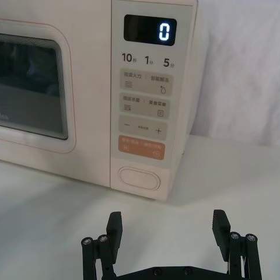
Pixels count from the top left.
The button at (x=140, y=178) — real length? Reply in plain English. Lengthwise, the button at (x=140, y=178) comes in at around 5.5cm.
